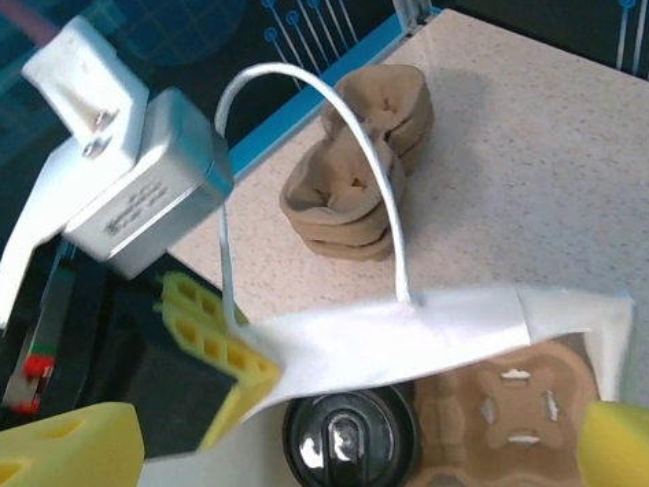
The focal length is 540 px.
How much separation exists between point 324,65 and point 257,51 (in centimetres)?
11.2

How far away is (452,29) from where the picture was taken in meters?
0.70

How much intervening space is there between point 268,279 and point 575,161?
34.2 cm

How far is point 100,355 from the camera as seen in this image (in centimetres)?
16.9

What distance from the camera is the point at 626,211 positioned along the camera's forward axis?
478 mm

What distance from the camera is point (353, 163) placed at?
51.9cm

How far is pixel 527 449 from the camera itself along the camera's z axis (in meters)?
0.38

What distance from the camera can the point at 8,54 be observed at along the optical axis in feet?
1.75

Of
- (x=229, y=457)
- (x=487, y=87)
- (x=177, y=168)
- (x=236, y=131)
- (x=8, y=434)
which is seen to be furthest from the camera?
(x=236, y=131)

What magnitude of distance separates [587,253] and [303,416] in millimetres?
298

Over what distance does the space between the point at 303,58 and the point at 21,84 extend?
347 millimetres

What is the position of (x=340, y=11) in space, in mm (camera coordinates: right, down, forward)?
(23, -319, 728)

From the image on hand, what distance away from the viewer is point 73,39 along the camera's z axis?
154mm

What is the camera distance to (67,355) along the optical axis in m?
0.15

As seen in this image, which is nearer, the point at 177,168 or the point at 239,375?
the point at 177,168

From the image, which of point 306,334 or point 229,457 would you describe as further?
point 229,457

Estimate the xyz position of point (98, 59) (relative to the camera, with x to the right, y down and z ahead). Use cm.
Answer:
(-6.4, -5.2, 15.4)

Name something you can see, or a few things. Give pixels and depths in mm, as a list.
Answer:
- brown cardboard carrier (509, 424): 390 mm
- takeout coffee (349, 443): 335 mm
